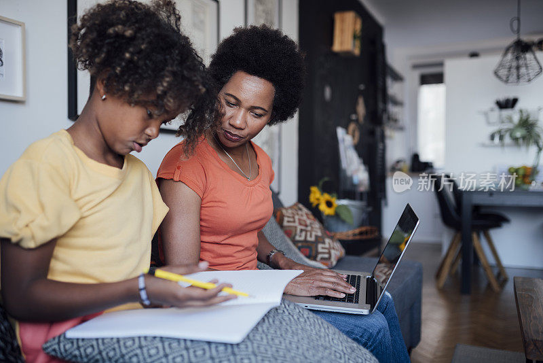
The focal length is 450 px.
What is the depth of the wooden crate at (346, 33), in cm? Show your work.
Opposite edges: (348, 10), (346, 52)
Real size ≈ 36.8 cm
Apparent size = √((348 - 346)² + (52 - 10)²) = 42 px
Distance = focal length · real size / apparent size = 450 · 36.8 / 42 = 394.3 cm
